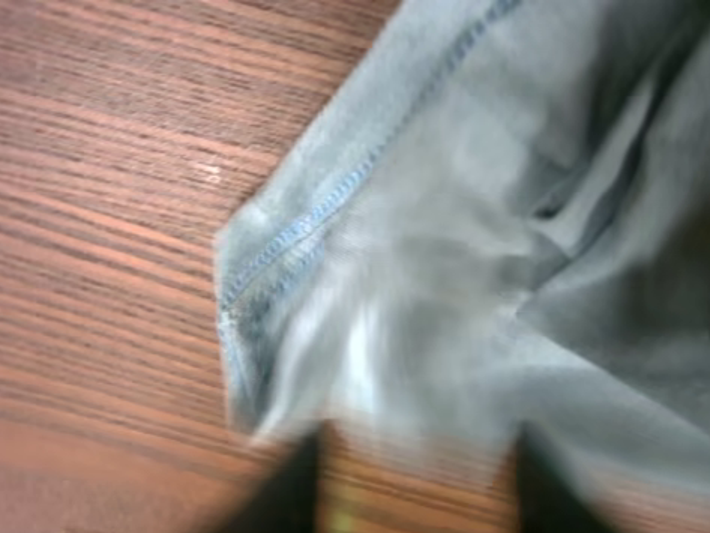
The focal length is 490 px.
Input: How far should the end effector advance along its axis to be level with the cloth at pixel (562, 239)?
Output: 2.5cm
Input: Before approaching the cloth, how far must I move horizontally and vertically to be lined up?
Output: right by 3.1cm; up by 3.3cm
